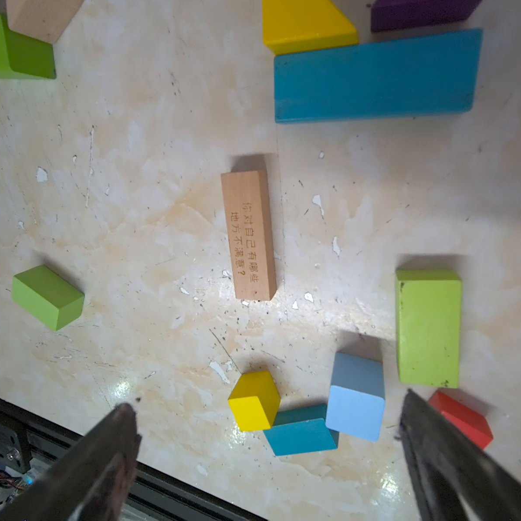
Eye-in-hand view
1. In the picture, if the yellow cube at pixel (255, 396) slid a little to the right, would the sideways gap between the yellow cube at pixel (255, 396) and the light blue cube at pixel (356, 391) widen?
No.
2. Suppose the green bar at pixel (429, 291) and a cup placed at the exact middle of the image trade positions. Which way does the green bar travel, left or right?
Left.
3. Turning the photo upside down by spinning it 180 degrees, on which side would the green bar appear, left or right?
Left.
4. The arm must reach the yellow cube at pixel (255, 396), starting from the light blue cube at pixel (356, 391); which direction across the image is that, left or right?
Left.
